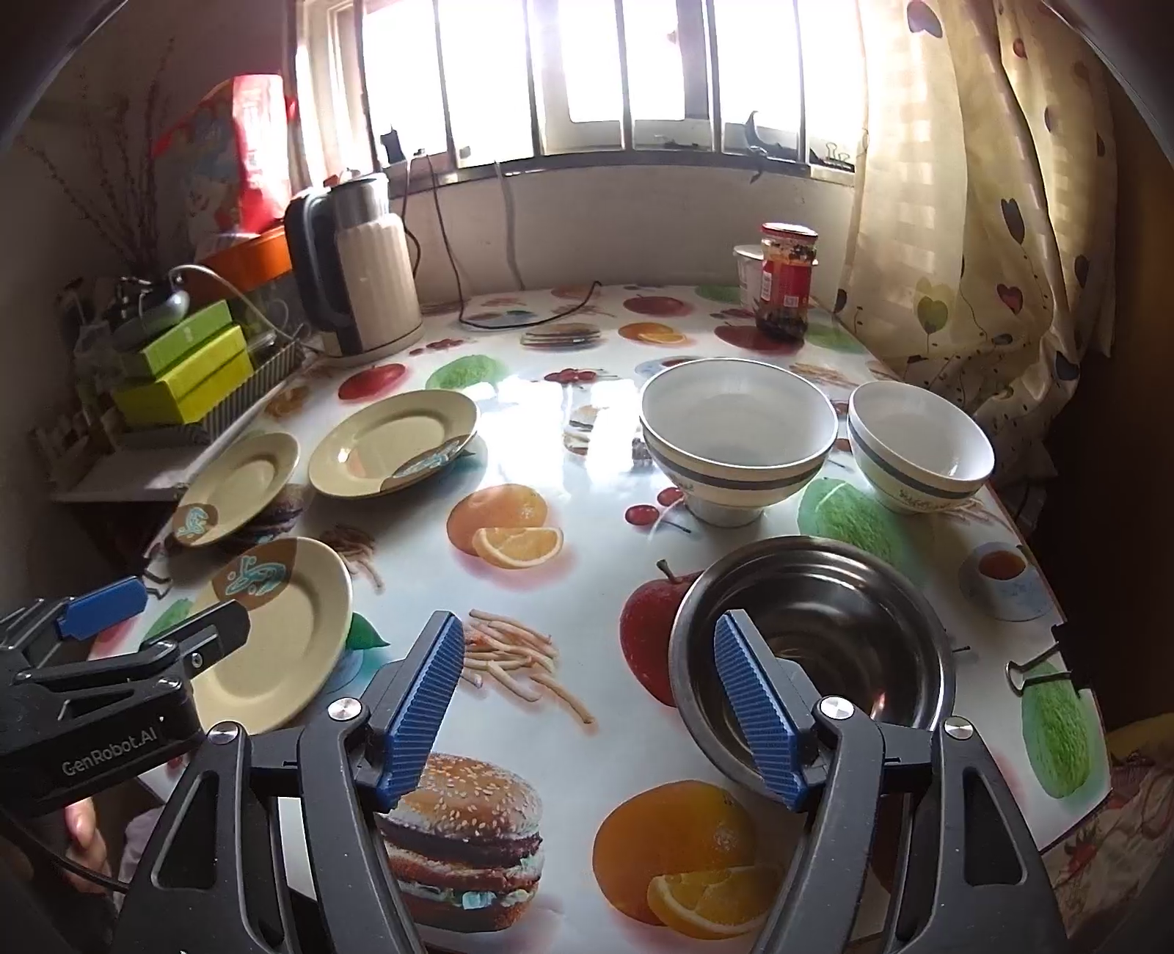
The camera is 19.5 centimetres above the table.
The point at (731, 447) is 3.4 centimetres above the table.
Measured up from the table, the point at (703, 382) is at 6.3 centimetres.
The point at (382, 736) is 12.1 centimetres above the table.
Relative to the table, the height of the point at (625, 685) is 0.0 centimetres.
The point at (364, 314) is 6.4 centimetres above the table.
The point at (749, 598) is 2.4 centimetres above the table.
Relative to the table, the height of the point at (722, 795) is 0.0 centimetres.
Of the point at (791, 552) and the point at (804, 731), the point at (791, 552) is lower.
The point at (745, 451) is 3.3 centimetres above the table.
